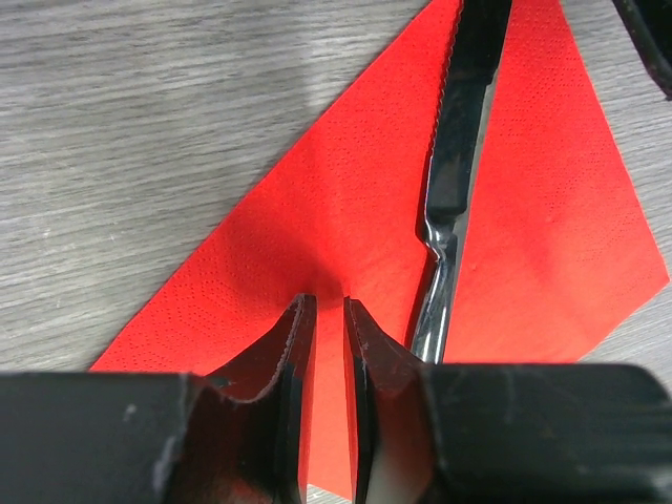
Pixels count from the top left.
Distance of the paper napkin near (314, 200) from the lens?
13.5 cm
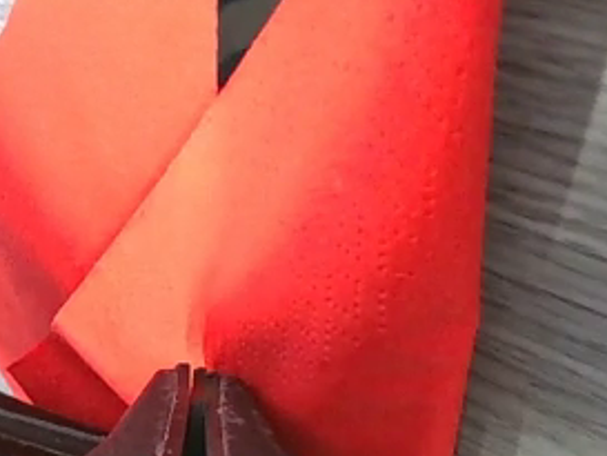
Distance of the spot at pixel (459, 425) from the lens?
12.3 cm
